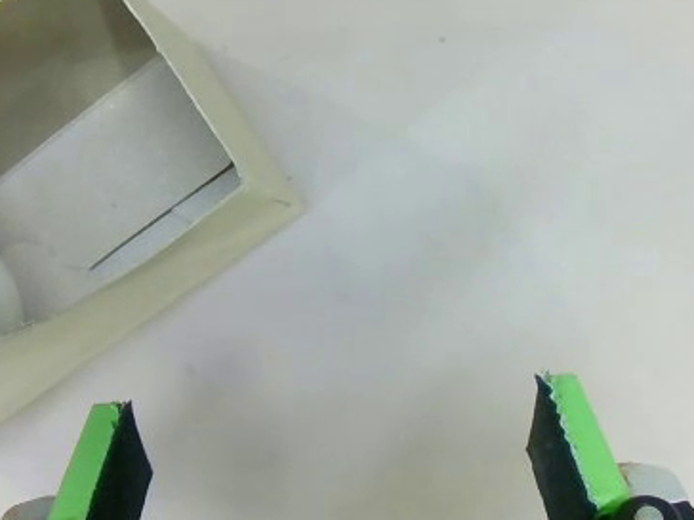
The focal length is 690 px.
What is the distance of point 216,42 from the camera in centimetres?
25.2

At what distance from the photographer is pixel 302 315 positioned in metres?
0.243

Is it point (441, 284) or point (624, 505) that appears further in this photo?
point (441, 284)

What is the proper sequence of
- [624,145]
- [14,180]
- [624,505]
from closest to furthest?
1. [624,505]
2. [624,145]
3. [14,180]

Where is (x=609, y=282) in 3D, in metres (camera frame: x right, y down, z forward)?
(0.092, 0.009, 0.231)

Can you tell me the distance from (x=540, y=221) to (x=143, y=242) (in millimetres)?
145

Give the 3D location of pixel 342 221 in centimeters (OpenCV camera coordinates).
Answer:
(-0.2, -1.3, 24.3)

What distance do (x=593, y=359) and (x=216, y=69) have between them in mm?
174

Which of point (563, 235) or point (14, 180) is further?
point (14, 180)

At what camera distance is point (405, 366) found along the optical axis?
0.781 feet

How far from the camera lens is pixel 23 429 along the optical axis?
25.3 centimetres

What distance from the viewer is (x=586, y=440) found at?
11.4 centimetres

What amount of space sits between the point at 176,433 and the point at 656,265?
0.184 meters

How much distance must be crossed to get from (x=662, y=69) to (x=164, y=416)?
226mm

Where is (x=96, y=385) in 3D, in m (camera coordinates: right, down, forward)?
(-0.096, 0.049, 0.251)

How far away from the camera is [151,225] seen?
251 mm

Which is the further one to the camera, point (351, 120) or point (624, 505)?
point (351, 120)

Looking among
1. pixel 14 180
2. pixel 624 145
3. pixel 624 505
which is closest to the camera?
pixel 624 505

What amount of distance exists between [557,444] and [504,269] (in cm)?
12.2

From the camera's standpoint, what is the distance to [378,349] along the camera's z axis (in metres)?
0.240

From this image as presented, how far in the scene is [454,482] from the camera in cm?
23.4

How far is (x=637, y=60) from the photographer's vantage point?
0.766 ft

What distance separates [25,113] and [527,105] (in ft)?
0.592
